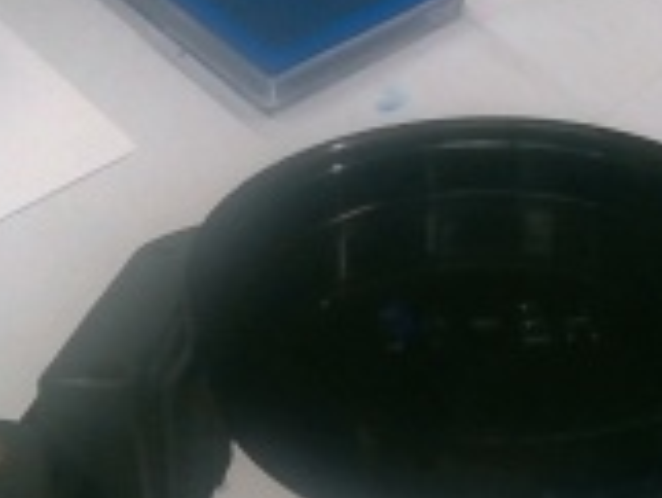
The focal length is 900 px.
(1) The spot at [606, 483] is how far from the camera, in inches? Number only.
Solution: 2.9
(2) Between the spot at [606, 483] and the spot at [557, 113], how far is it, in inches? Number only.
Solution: 8.5
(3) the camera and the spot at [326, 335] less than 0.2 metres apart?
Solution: Yes.
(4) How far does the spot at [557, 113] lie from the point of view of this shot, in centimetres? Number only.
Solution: 27.6
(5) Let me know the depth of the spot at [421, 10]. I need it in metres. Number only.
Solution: 0.286
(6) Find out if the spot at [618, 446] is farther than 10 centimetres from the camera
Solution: No.
